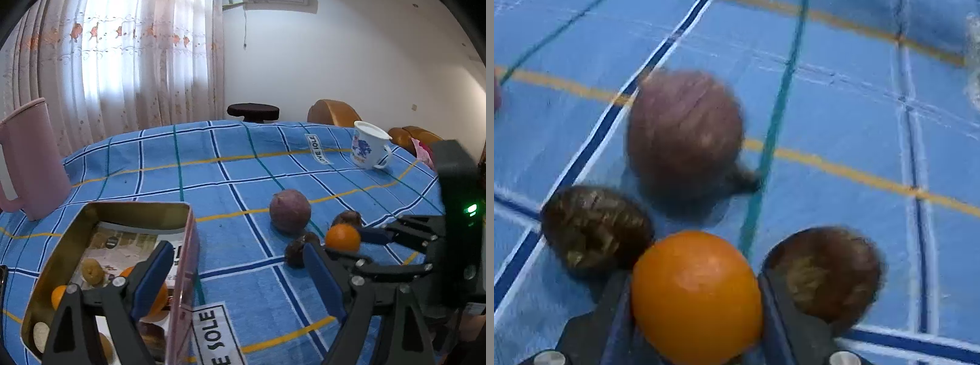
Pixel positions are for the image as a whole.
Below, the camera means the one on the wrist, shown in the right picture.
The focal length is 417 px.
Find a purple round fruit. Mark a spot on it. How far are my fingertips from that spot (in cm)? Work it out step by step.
Where the fingertips would meet: pixel (695, 289), depth ≈ 12.9 cm
Purple round fruit: pixel (685, 131), depth ≈ 14.3 cm
Forward = object depth − fingertip depth = 14.3 − 12.9 = 1.4 cm
Right of the fingertips ≈ -0.3 cm
Down from the fingertips ≈ -5.1 cm
Straight-line distance = √(forward² + right² + down²) = √(1.4² + (-0.3)² + (-5.1)²) = 5.3 cm
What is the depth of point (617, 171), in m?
0.18
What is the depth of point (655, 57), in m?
0.24
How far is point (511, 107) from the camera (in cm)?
20.5
